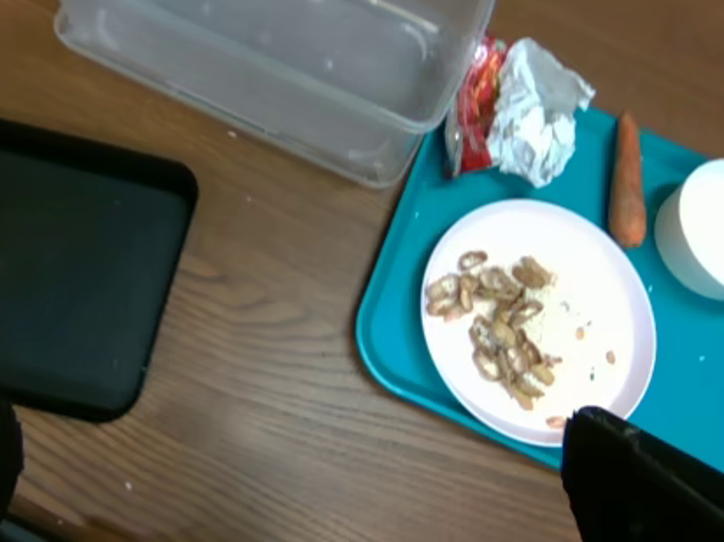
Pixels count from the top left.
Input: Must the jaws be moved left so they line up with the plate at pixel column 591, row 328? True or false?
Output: false
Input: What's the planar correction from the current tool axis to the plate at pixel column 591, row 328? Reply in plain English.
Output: The alignment correction needed for the plate at pixel column 591, row 328 in the gripper's own frame is 23.0 cm right and 19.1 cm down.
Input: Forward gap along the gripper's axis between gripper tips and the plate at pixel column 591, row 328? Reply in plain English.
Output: Counting only the direction the gripper points, the plate at pixel column 591, row 328 is ahead of the jaw tips by 28.9 cm.
